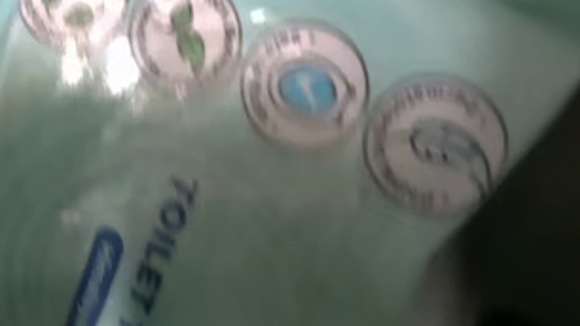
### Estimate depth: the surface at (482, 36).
About 2.8 in from the camera.

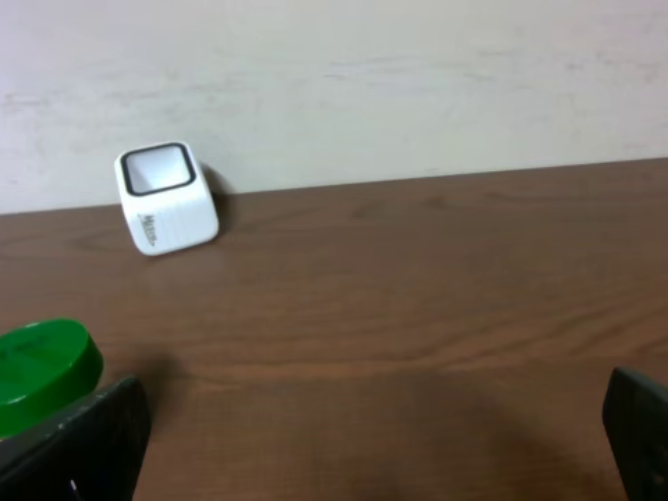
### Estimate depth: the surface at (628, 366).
About 11.4 in from the camera.

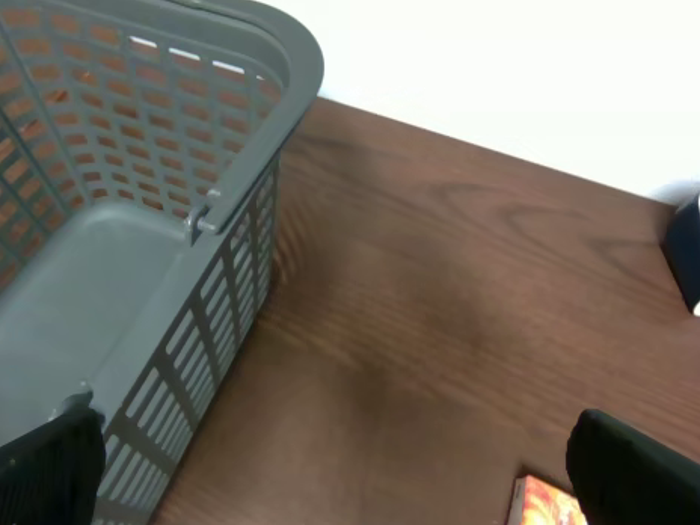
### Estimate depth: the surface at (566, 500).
About 15.8 in from the camera.

